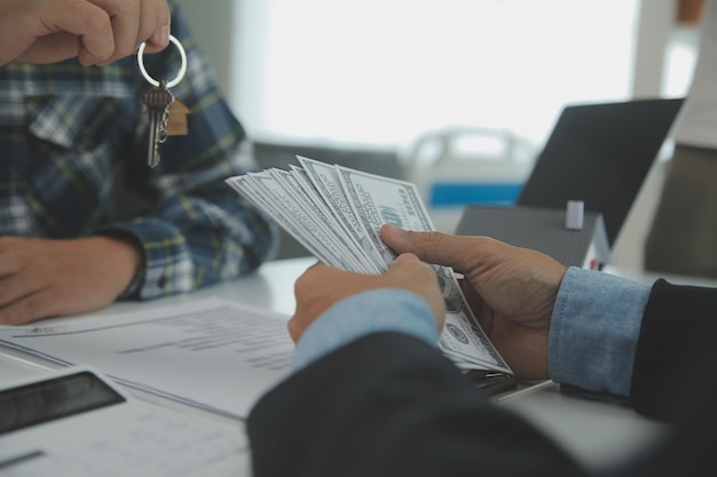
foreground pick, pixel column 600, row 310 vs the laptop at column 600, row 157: pixel column 600, row 310
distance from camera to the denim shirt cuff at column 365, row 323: 643 millimeters
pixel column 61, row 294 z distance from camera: 940 millimeters
